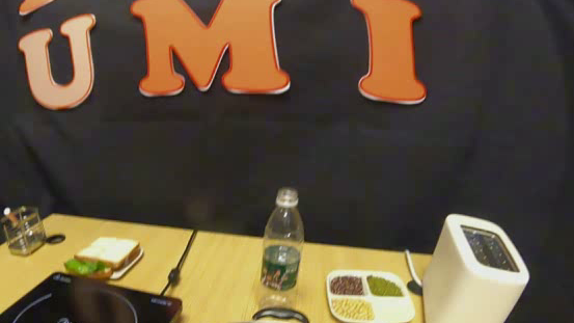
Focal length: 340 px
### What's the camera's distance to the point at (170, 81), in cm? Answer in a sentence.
The camera sees the point at (170, 81) at a depth of 73.3cm.

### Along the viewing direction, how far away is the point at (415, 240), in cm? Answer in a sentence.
From the viewpoint of this photo, the point at (415, 240) is 80.3cm away.

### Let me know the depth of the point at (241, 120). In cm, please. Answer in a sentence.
The distance between the lens and the point at (241, 120) is 75.0cm.

